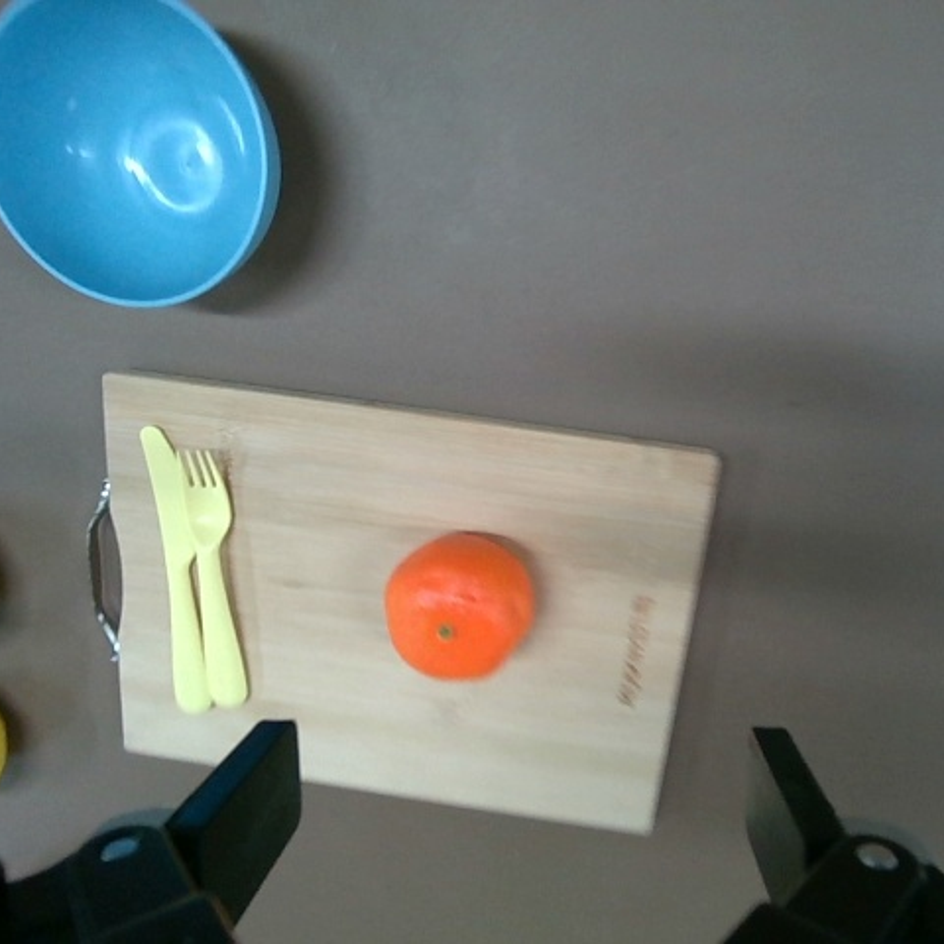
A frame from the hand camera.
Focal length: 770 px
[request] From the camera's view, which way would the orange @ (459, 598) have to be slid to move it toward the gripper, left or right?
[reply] Right.
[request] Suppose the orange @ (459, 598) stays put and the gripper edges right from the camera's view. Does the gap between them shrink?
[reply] No.
